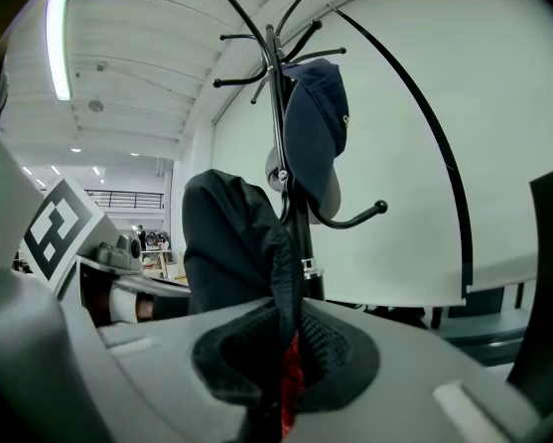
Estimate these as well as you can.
Q: How far into the scene is the rack at [277, 104], counting from the camera?
(A) 313 millimeters
(B) 131 millimeters
(C) 202 millimeters
A: C
Q: Is the gap between the camera and the spot at [321, 294] smaller than 400 millimeters?
(A) No
(B) Yes
A: B
Q: how far is it the garment at [229, 238] to the rack at [277, 104]
(A) 220 millimeters
(B) 338 millimeters
A: A
Q: distance from the spot at [313, 308] to the spot at [209, 100]?
(A) 2164 millimeters
(B) 3273 millimeters
(C) 4952 millimeters
(D) 1431 millimeters
A: A
Q: How far away does the garment at [229, 238] sit from the point where this was shot?
(A) 161 millimeters
(B) 110 millimeters
A: B
Q: I want to know how far the spot at [209, 100] is from the camera.
(A) 1435 millimeters
(B) 2080 millimeters
(C) 991 millimeters
A: A
